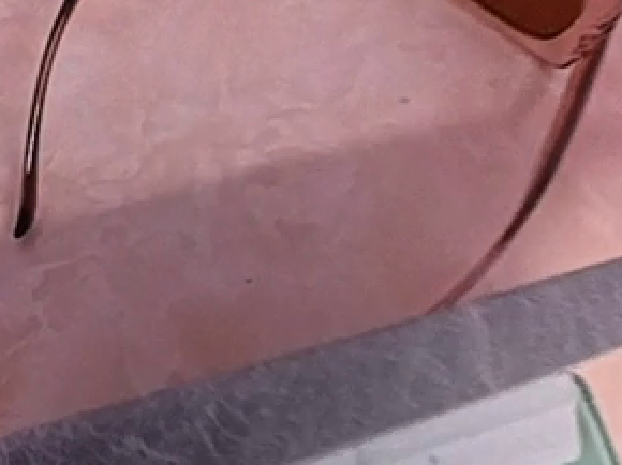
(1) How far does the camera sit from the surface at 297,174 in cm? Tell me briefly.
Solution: Estimated at 21.8 centimeters.
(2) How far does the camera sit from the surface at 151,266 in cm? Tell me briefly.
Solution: Estimated at 19.8 centimeters.
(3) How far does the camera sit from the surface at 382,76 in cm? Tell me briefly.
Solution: Estimated at 23.9 centimeters.
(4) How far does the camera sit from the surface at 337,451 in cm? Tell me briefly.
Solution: Estimated at 11.1 centimeters.
